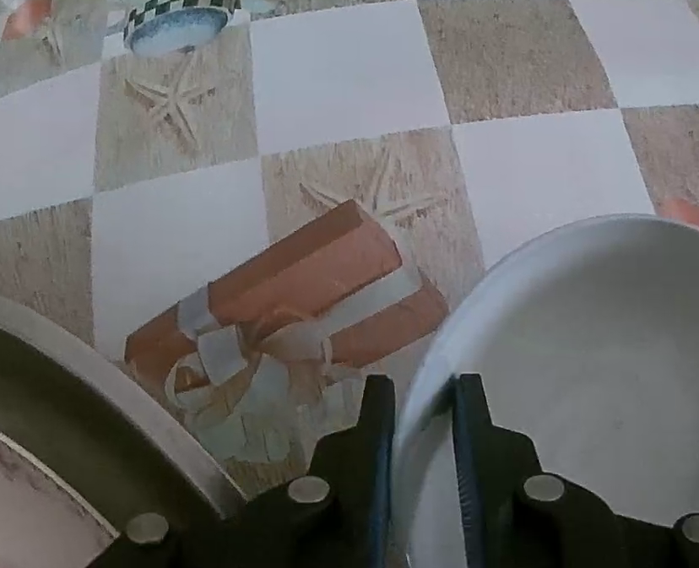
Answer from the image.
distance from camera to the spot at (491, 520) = 7.3 centimetres.
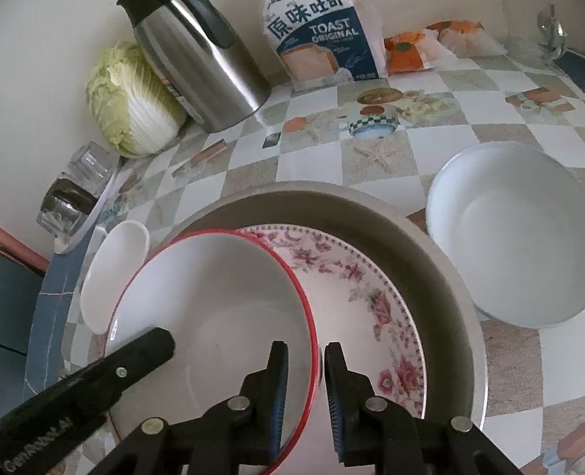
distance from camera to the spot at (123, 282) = 27.6 centimetres.
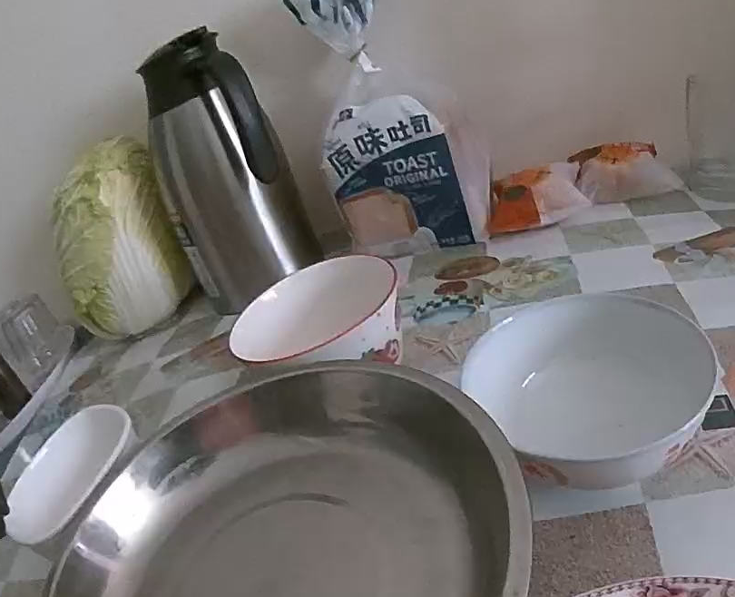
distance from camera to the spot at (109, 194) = 52.1 centimetres.
